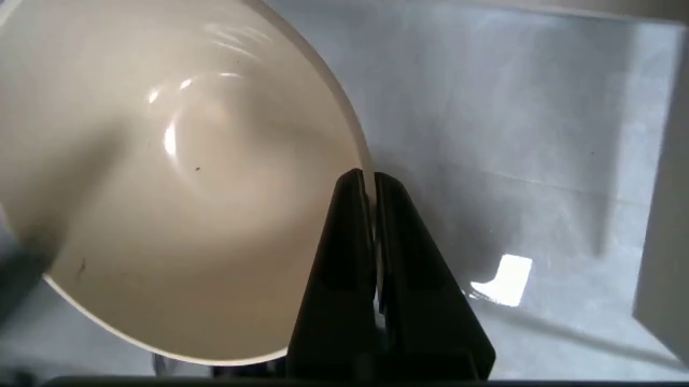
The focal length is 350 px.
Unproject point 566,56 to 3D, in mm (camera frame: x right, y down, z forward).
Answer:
(378, -230, 591)

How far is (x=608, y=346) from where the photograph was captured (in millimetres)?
652

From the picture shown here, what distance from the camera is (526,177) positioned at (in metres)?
0.637

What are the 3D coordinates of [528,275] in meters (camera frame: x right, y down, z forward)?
(0.351, 0.158, 0.666)

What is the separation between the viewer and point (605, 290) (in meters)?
0.636

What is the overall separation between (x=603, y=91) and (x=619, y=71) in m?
0.038

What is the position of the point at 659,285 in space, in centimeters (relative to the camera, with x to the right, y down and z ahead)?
(43.0, 12.7, 47.6)

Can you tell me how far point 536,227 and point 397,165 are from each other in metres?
0.279

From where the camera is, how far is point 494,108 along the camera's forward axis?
62.9cm

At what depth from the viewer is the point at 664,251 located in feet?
1.530

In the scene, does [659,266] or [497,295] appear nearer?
[659,266]

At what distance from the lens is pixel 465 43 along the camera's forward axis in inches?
24.48

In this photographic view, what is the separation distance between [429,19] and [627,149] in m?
0.405

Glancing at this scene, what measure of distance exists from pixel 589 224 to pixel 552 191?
0.279ft

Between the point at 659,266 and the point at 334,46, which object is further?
the point at 334,46

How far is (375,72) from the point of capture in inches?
26.04

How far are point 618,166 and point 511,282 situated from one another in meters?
0.274

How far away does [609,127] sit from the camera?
59.3cm

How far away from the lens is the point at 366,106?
678 millimetres

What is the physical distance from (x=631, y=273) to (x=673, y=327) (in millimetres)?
196
